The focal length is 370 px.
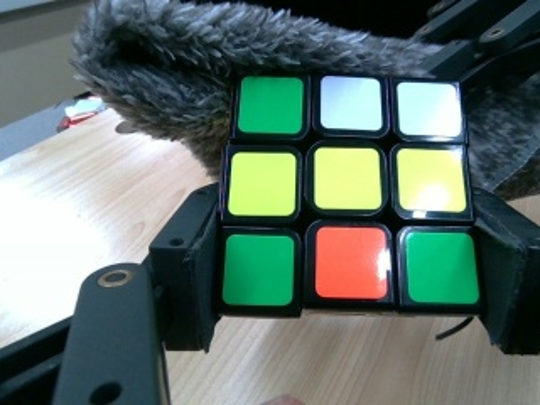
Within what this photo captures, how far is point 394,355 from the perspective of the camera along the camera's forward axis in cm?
19.0

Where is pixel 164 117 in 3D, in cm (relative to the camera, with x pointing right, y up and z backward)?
(-3.1, 2.5, -11.1)

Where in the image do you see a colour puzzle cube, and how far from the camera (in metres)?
[351,184], 0.086 metres

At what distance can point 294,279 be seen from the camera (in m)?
0.081

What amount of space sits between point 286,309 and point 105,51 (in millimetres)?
85

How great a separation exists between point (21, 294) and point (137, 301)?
256 mm

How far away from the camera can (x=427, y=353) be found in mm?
188

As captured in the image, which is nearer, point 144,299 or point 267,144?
point 144,299

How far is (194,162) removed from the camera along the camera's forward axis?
1.249ft

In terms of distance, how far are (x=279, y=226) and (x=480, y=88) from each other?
0.092m

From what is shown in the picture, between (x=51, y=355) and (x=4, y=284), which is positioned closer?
(x=51, y=355)

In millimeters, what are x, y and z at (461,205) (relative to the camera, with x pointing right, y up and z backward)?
(45, -1, -82)

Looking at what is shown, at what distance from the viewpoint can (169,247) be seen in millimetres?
72

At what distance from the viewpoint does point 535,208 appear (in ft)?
0.848

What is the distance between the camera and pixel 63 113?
206.3 centimetres

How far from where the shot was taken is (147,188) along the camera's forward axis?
1.164ft

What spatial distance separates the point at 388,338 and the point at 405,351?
0.011 metres
